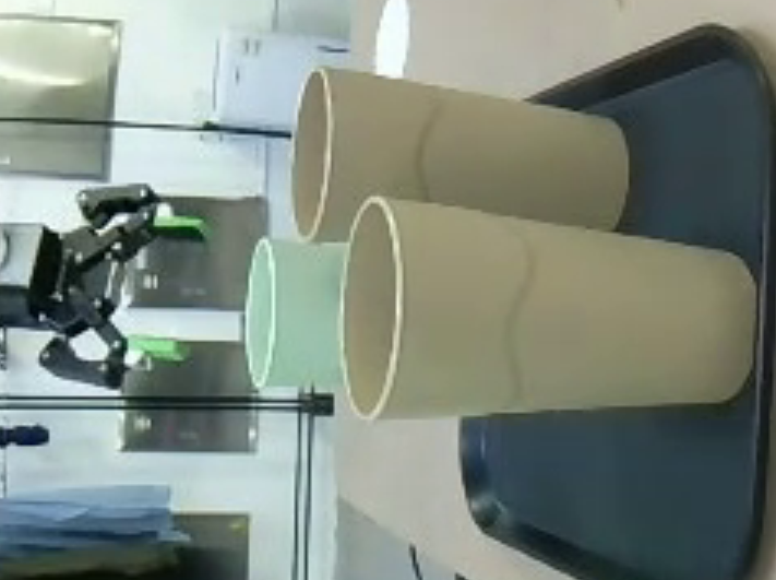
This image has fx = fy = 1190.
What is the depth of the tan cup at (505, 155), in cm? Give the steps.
Real size ≈ 17.0 cm
Edges: (293, 155), (627, 155)
Apparent size = 627 - 293 = 334 px
Distance = focal length · real size / apparent size = 1190 · 17.0 / 334 = 60.6 cm
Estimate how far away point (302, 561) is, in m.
4.452
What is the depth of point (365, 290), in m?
0.489
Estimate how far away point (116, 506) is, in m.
4.101
